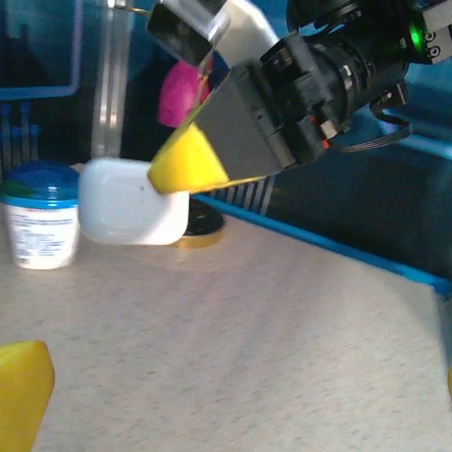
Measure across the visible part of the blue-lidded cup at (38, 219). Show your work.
True size ≈ 12.6 cm
Edges: (37, 161), (39, 268)
Apparent size = √((39 − 37)² + (268 − 161)²) = 107 px
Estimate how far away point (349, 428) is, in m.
0.362
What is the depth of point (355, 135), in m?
0.677
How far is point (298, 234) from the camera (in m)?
0.751
